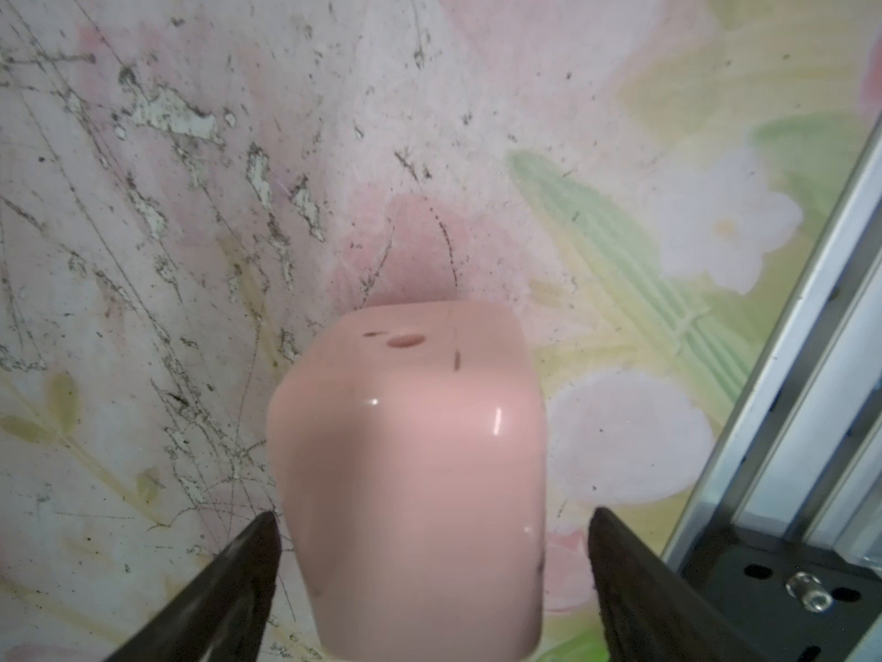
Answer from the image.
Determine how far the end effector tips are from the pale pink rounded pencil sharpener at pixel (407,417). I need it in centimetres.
Close to 4.8cm.
